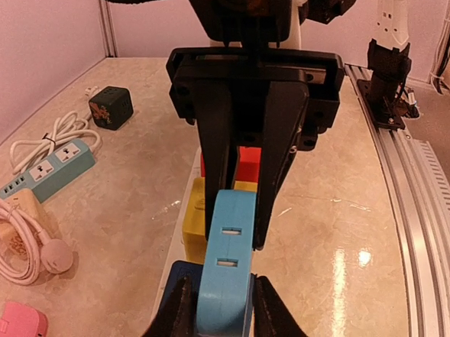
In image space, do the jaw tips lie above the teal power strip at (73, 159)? no
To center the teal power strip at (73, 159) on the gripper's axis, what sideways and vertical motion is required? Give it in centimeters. 20.9 centimeters to the left, then 7.3 centimeters down
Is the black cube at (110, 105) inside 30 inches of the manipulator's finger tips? yes
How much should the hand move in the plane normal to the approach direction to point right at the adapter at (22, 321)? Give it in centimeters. 20.0 centimeters to the left, then 14.6 centimeters down
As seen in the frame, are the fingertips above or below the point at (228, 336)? above
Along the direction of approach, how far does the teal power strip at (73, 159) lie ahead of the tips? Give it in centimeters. 25.0 centimeters
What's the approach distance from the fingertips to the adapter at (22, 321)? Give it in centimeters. 3.0 centimeters
